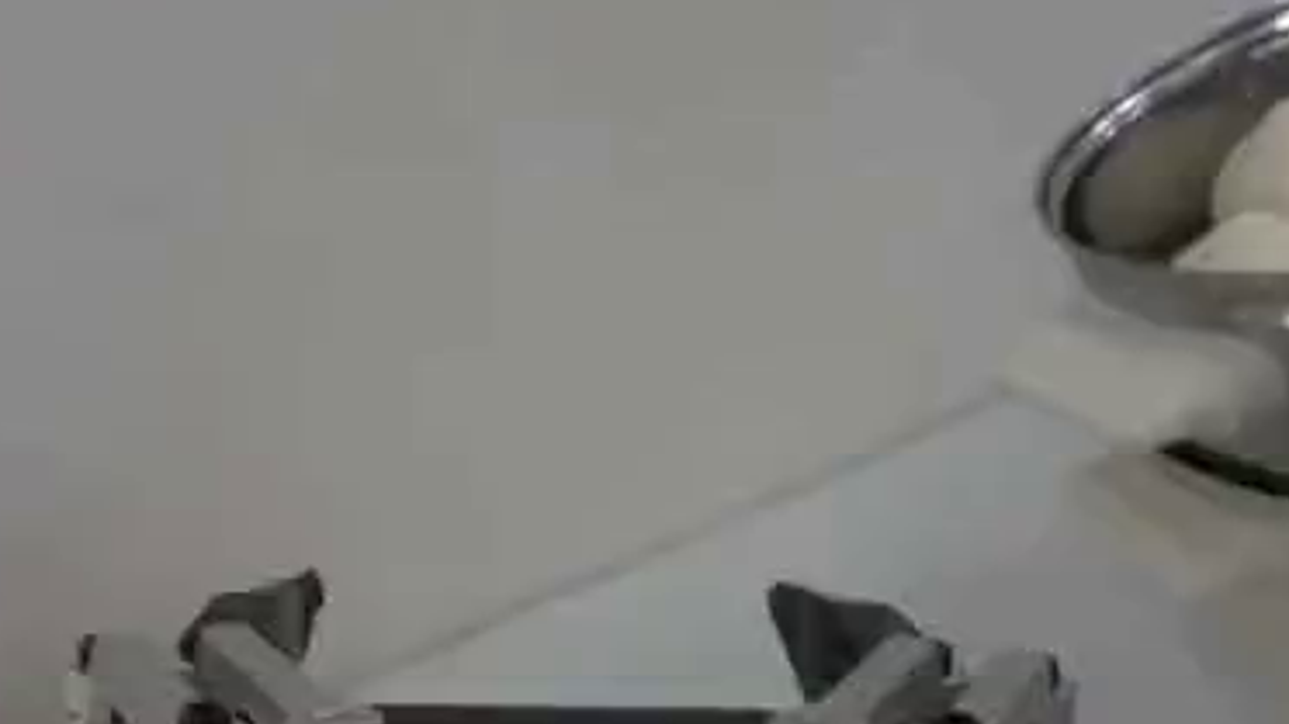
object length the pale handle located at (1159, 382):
70 millimetres.
